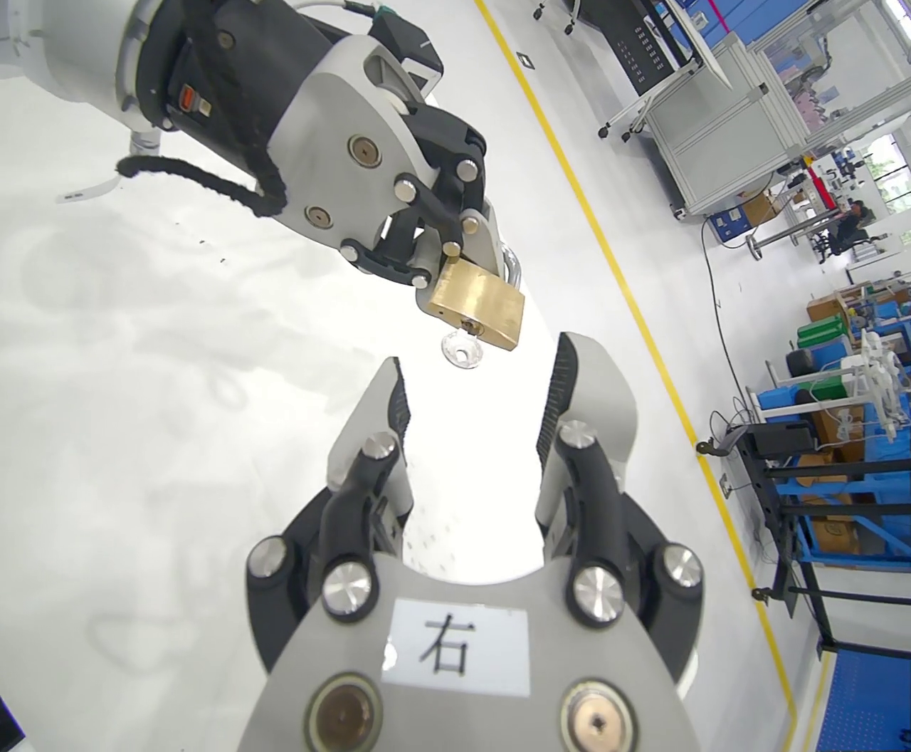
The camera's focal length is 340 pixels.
The lock is how far from the camera?
=> Roughly 15.6cm from the viewpoint.
Set the gripper width for the lock: how wide is it?
=> I'd put it at 3.0cm.
How long is it, the lock?
=> My estimate is 4.5cm.
